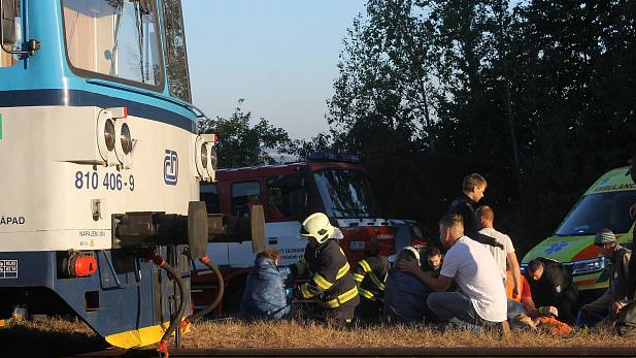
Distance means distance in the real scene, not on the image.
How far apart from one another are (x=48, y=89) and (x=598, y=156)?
1681cm

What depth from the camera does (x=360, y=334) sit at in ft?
29.5

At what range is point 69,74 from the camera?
268 inches

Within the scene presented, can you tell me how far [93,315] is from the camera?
694 cm

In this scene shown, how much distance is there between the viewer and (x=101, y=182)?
695cm

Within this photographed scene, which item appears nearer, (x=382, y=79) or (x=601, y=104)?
(x=601, y=104)

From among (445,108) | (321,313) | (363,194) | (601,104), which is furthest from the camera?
(445,108)

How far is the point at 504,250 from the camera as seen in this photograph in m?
10.5

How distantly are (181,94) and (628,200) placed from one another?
646 centimetres

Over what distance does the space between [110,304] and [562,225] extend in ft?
24.8

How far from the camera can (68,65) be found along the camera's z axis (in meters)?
6.84

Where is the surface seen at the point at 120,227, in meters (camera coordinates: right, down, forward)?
(-1.40, 0.34, 7.08)

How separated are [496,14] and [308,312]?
16.6 meters

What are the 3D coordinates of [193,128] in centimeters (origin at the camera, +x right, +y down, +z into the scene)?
(-108, -44, 869)

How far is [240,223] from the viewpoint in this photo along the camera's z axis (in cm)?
787

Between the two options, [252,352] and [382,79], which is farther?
[382,79]

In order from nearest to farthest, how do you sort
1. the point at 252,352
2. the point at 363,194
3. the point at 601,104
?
the point at 252,352 → the point at 363,194 → the point at 601,104

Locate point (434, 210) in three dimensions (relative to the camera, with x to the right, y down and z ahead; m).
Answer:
(2.78, 0.76, 23.94)

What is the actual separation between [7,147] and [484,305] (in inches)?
177

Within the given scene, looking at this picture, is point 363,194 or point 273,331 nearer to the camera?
point 273,331

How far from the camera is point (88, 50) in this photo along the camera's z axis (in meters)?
7.21

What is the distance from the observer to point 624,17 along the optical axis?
71.6 feet

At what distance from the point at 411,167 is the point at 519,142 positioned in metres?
2.75
